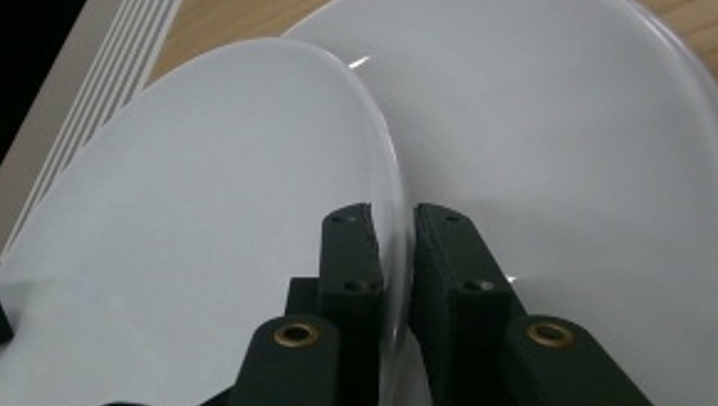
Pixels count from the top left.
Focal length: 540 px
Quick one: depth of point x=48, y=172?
Around 42.5 cm.
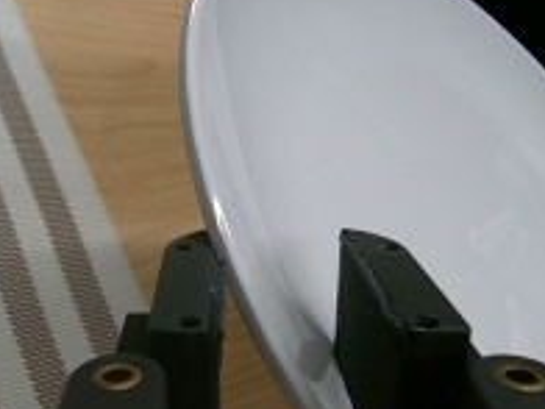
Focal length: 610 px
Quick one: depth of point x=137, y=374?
Around 6.6 cm.
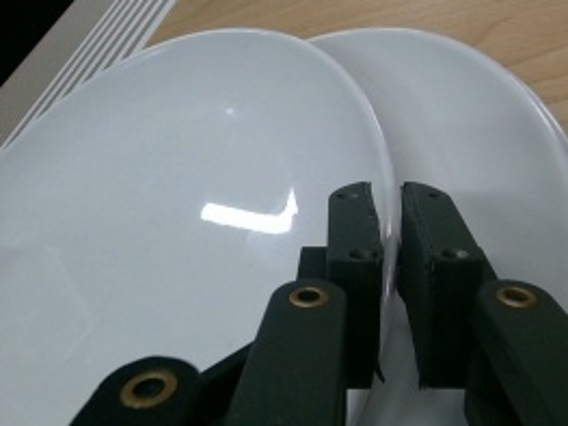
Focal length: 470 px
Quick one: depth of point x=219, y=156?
Around 18.7 cm.
